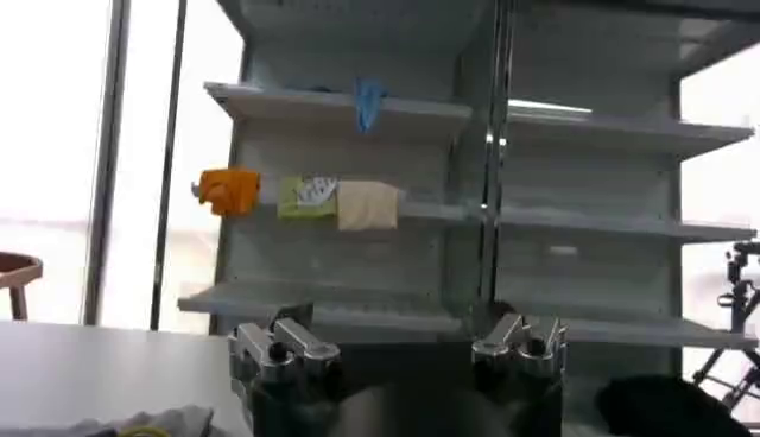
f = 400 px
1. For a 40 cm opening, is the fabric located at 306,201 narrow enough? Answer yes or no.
Yes
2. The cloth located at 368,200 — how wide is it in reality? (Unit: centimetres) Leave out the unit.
18.7
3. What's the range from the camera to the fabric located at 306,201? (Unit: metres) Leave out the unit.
1.240
